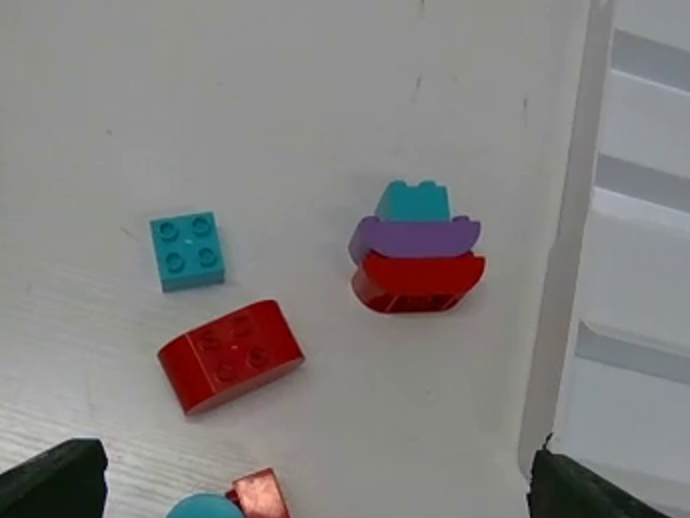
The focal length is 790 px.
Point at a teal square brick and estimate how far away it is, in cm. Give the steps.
Position in the image: (187, 251)
Endpoints: (181, 214), (194, 287)
Size in the image = √((194 − 181)² + (287 − 214)²) = 74 px
Real size ≈ 3.6 cm
Distance from the camera = focal length × real size ÷ size in the image = 790 × 3.6 ÷ 74 = 38.4 cm
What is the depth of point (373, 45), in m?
0.444
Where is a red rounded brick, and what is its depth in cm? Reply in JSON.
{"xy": [229, 355], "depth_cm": 35.5}
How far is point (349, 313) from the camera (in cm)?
40.8
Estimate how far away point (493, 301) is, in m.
0.422
